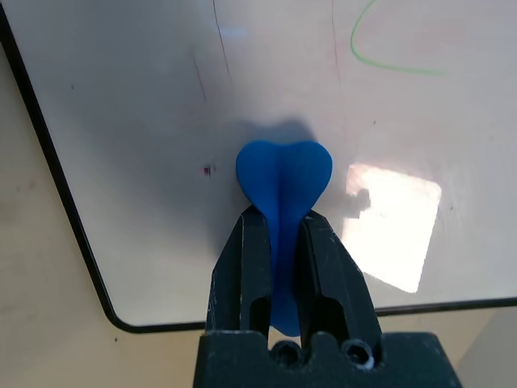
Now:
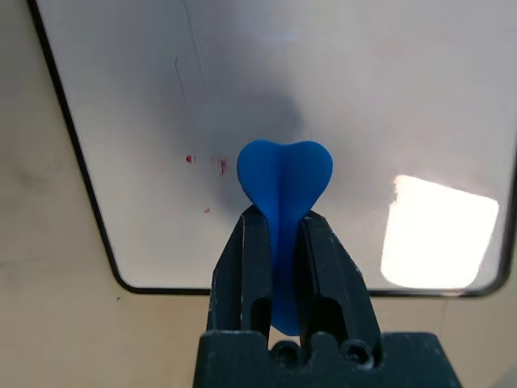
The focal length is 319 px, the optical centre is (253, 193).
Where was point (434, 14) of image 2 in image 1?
out of view
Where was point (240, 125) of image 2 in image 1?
[287, 135]
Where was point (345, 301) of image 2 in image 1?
on the gripper
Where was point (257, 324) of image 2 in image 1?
on the gripper
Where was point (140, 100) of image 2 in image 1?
[156, 109]
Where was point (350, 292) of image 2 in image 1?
on the gripper
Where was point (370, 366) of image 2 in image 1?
on the gripper
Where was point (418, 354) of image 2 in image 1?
on the gripper
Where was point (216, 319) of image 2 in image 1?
on the gripper
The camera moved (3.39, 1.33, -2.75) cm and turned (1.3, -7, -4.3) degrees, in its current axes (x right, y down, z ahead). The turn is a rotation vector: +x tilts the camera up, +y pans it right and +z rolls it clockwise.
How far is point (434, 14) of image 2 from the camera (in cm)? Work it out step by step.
Match in image 1: out of view, so can't triangulate
Estimated depth ~ 11.7 cm
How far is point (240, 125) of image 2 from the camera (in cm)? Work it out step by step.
Match in image 1: (287, 135)
Lens distortion: small
With the camera's turn undone = (287, 135) rotated by (-1.3, 7, 4.3) degrees = (331, 146)
Disparity in x = 331 - 240 = 91 px
Pixels from centre = 331 - 253 = 78 px
Depth = (focal length * move right - pixels from centre * move ahead) / disparity = (319 * 3.39 - 78 * (-2.75)) / 91 = (1081.41 - (-214.5)) / 91 = 1295.91 / 91 = 14.2 cm
